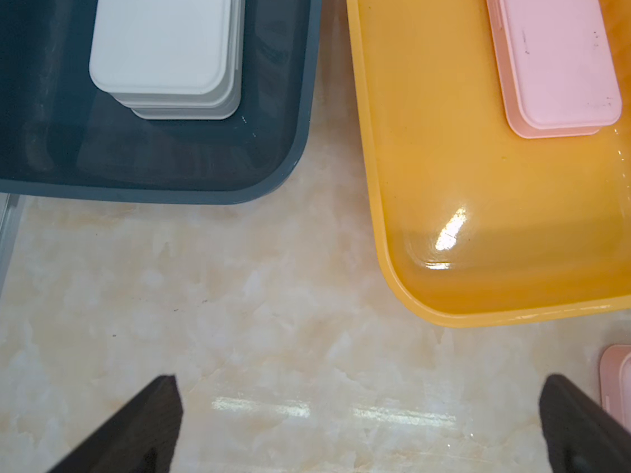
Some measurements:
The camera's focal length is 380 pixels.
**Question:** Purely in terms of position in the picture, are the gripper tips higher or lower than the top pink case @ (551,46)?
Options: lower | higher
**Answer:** lower

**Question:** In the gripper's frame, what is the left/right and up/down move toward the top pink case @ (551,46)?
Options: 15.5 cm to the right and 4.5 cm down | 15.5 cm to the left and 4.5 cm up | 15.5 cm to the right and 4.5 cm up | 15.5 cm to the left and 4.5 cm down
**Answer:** 15.5 cm to the right and 4.5 cm up

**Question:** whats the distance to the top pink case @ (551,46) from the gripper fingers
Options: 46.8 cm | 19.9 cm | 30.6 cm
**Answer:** 30.6 cm

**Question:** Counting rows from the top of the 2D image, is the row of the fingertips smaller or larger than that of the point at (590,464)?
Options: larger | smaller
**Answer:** smaller

